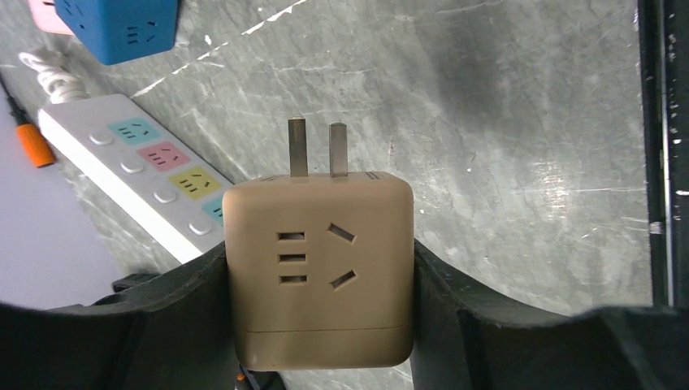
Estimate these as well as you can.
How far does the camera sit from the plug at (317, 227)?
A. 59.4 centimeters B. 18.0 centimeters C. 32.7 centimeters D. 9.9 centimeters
D
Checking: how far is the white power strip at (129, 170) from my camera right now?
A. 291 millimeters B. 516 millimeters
A
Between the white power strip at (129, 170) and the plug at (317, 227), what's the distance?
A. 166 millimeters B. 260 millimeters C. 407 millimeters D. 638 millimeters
B
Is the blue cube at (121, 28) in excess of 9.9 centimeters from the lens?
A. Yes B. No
A
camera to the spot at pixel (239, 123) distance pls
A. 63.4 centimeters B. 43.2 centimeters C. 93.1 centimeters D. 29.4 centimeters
D
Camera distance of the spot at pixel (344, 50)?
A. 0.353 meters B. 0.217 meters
B
